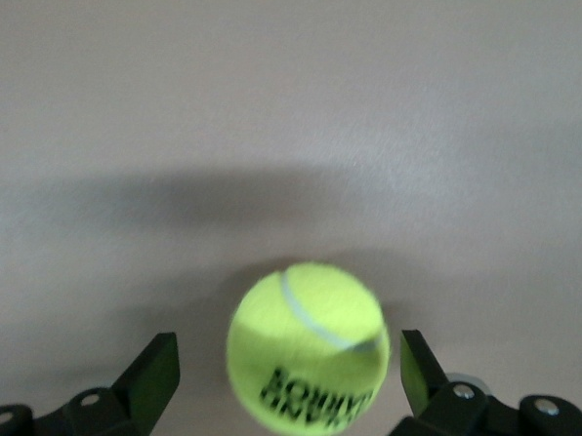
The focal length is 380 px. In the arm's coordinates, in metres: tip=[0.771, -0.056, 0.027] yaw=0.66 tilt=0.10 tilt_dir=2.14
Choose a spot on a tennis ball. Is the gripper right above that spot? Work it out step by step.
Tennis ball: at (309, 347)
Spot straight below the gripper: (289, 340)
Gap right in the image ≈ 0.009 m
Gap up in the image ≈ 0.006 m
Image right, in the arm's axes = (cos(yaw), sin(yaw)) = (cos(0.66), sin(0.66)) = (0.790, 0.613)
Image up, in the arm's axes = (-sin(yaw), cos(yaw)) = (-0.613, 0.790)
Move = gap right × image right + gap up × image up = 0.009 × (0.790, 0.613) + 0.006 × (-0.613, 0.790) = (0.003, 0.010) m
Goal = tip + move = (0.771, -0.056) + (0.003, 0.010) = (0.774, -0.046) m
Distance to move = √(0.003² + 0.010²) = 0.010 m
Lined up (within 0.02 m)? 0.010 < 0.02, so yes
